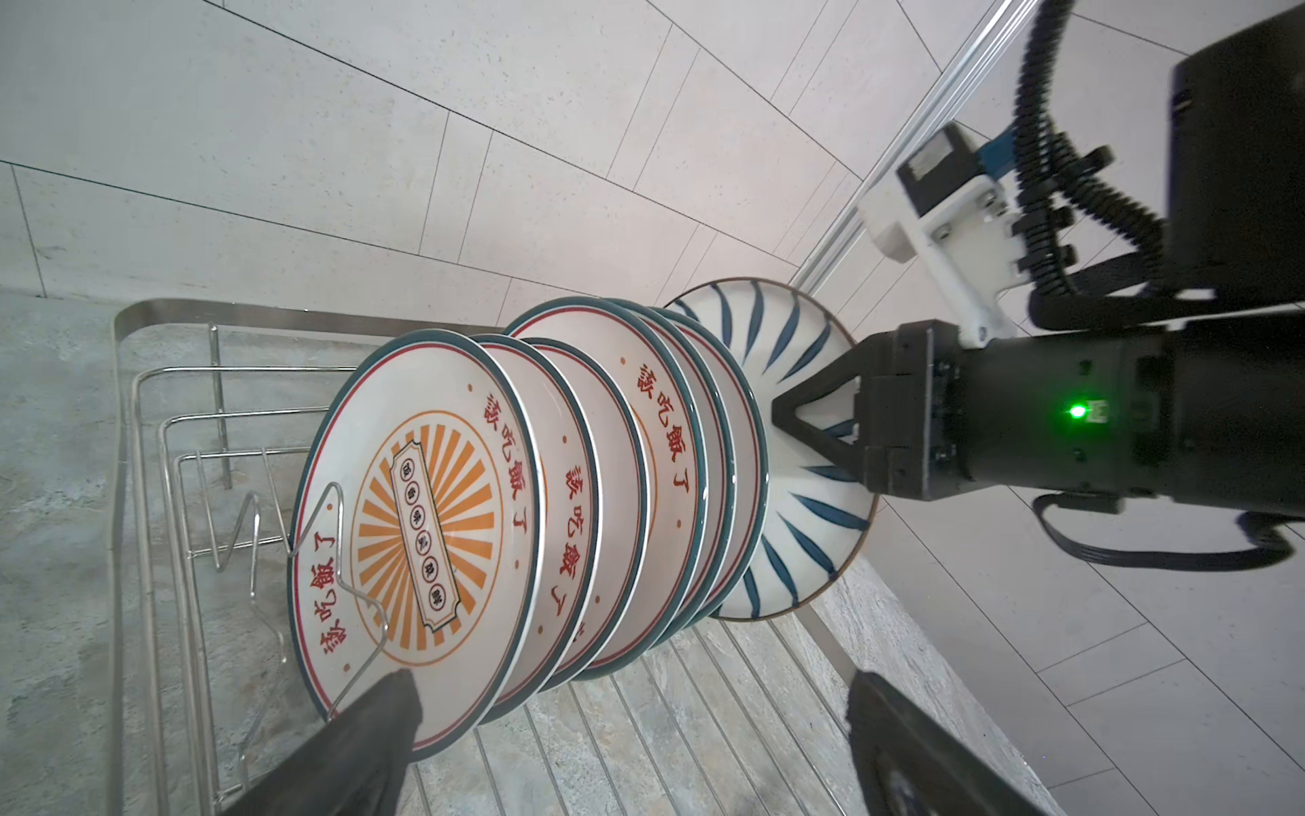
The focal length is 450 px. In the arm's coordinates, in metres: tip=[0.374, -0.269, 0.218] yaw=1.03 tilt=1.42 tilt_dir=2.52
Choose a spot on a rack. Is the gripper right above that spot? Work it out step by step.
Rack: at (727, 704)
Where the gripper would land: below the image
Gap right in the image ≈ 0.198 m
Gap up in the image ≈ 0.123 m
Image right, in the arm's axes = (cos(yaw), sin(yaw)) = (cos(1.03), sin(1.03)) = (0.515, 0.857)
Image up, in the arm's axes = (-sin(yaw), cos(yaw)) = (-0.857, 0.515)
Move = gap right × image right + gap up × image up = 0.198 × (0.515, 0.857) + 0.123 × (-0.857, 0.515) = (-0.003, 0.233) m
Goal = tip + move = (0.374, -0.269) + (-0.003, 0.233) = (0.371, -0.036) m
Length of the move = √((-0.003)² + 0.233²) = 0.233 m
Lined up (within 0.02 m)? 0.233 ≥ 0.02, so no
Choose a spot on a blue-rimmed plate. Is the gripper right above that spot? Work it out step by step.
Blue-rimmed plate: at (591, 324)
Where the gripper would land: below the image
Gap right in the image ≈ -0.014 m
Gap up in the image ≈ 0.181 m
Image right, in the arm's axes = (cos(yaw), sin(yaw)) = (cos(1.03), sin(1.03)) = (0.515, 0.857)
Image up, in the arm's axes = (-sin(yaw), cos(yaw)) = (-0.857, 0.515)
Move = gap right × image right + gap up × image up = -0.014 × (0.515, 0.857) + 0.181 × (-0.857, 0.515) = (-0.162, 0.081) m
Goal = tip + move = (0.374, -0.269) + (-0.162, 0.081) = (0.212, -0.188) m
Length of the move = √((-0.162)² + 0.081²) = 0.181 m
Lined up (within 0.02 m)? 0.181 ≥ 0.02, so no
